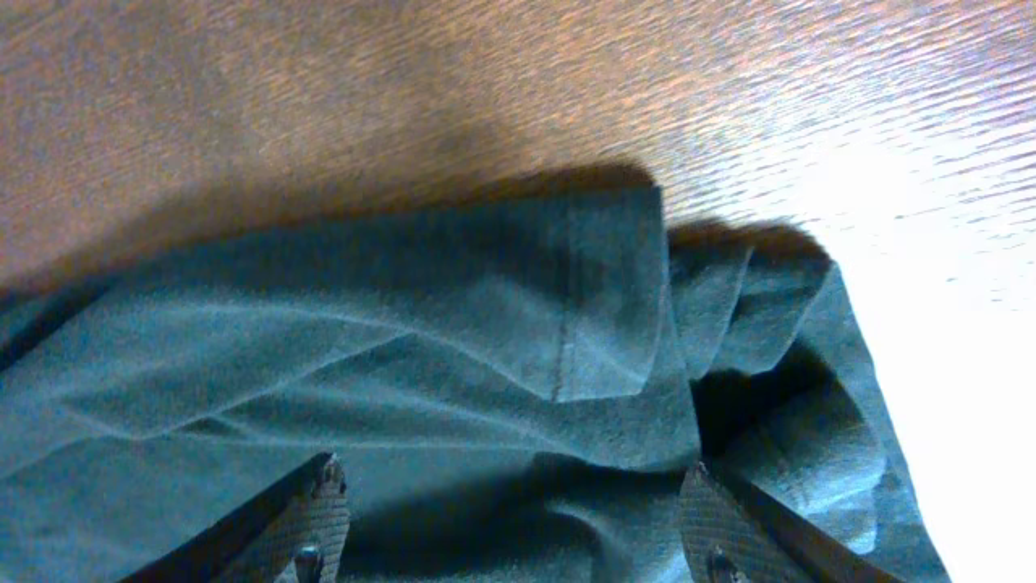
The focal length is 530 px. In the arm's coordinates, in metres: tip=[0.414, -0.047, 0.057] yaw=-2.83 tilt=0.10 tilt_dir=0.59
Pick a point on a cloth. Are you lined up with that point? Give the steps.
Cloth: pixel (520, 361)
Spot straight below the gripper: (529, 359)
Error right in the picture: about -0.002 m
Error up in the picture: about 0.000 m
Picture right, in the arm's axes = (cos(yaw), sin(yaw)) = (cos(-2.83), sin(-2.83)) = (-0.952, -0.307)
Picture up, in the arm's axes = (-sin(yaw), cos(yaw)) = (0.307, -0.952)
Move = error right * picture right + error up * picture up = -0.002 * (-0.952, -0.307) + 0.000 * (0.307, -0.952) = (0.002, 0.001) m
Target = tip + move = (0.414, -0.047) + (0.002, 0.001) = (0.416, -0.046) m
Distance to move = sqrt(0.002^2 + 0.001^2) = 0.002 m
Lined up (within 0.02 m)? 0.002 < 0.02, so yes
